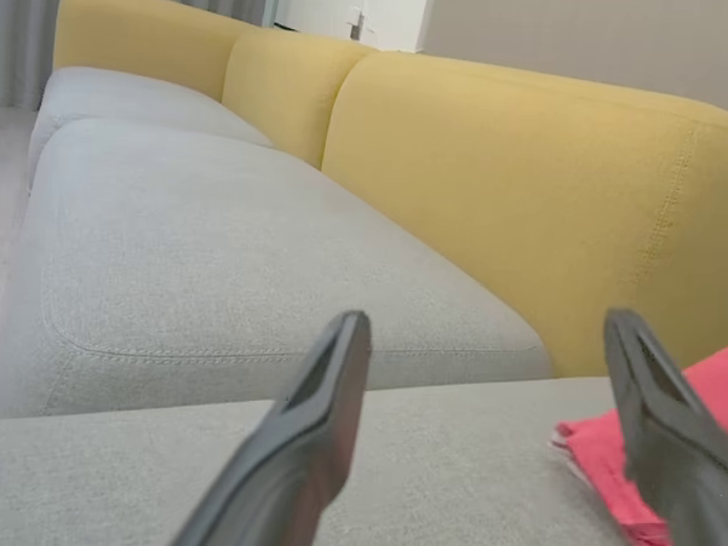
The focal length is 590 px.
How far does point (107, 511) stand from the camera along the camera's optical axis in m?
0.278

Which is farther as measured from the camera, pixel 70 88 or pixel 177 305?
pixel 70 88

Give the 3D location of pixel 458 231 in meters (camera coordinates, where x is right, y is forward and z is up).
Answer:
(0.162, 1.007, 0.071)

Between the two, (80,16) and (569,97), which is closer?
(569,97)

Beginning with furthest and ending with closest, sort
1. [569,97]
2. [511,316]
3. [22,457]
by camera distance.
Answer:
[569,97] > [511,316] > [22,457]

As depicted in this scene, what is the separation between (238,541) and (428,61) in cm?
133.1

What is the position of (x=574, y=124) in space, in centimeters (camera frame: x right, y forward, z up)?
(29.7, 80.4, 21.3)

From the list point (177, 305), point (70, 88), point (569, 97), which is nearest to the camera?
point (177, 305)

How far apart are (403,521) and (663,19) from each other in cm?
109.0

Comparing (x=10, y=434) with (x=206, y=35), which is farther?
(x=206, y=35)

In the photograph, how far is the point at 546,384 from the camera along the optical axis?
0.530 metres

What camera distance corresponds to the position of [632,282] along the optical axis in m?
0.690

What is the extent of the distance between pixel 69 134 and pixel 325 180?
0.480m

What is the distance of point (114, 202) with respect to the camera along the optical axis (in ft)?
2.648

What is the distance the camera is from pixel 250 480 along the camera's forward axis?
73 mm

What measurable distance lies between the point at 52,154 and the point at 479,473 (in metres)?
1.091

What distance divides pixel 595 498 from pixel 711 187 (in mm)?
487

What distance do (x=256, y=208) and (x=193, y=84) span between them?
1.947 metres

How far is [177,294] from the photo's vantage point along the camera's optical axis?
583 mm

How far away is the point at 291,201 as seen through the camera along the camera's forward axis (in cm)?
96.8

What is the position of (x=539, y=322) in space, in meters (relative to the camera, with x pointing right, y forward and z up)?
(0.244, 0.800, -0.069)

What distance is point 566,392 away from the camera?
0.513 m

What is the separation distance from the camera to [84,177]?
921 mm
